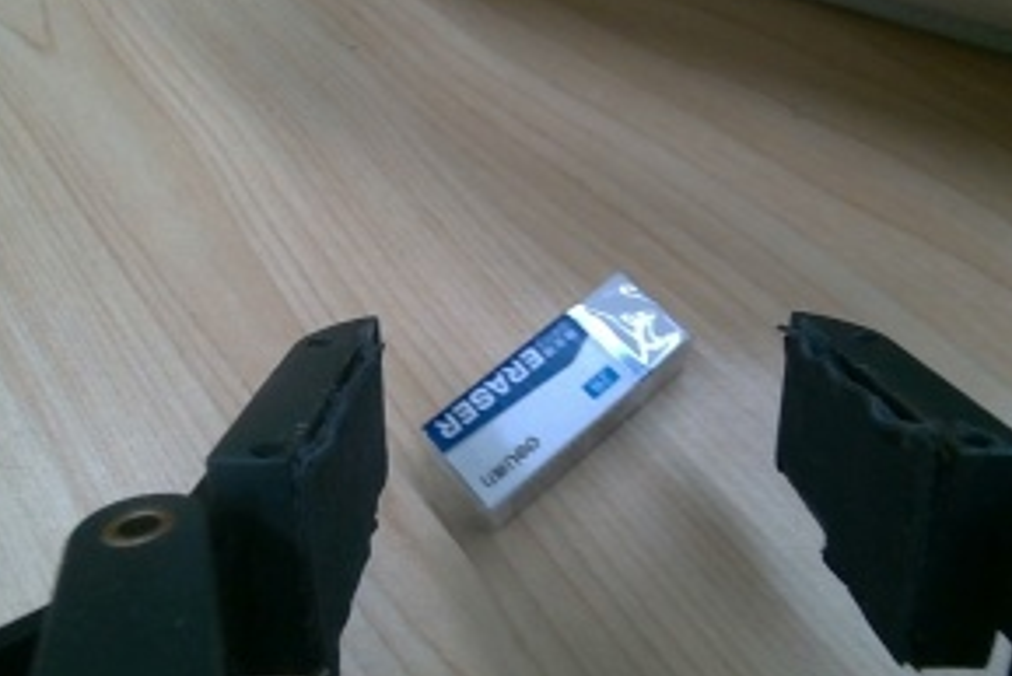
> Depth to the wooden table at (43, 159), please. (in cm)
Around 16.1 cm.
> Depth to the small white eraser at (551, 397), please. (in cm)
Around 11.6 cm.
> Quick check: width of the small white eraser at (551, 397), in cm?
Around 1.8 cm.
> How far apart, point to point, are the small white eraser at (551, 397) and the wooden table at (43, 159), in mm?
Around 124 mm.
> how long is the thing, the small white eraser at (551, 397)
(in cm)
Around 4.1 cm.
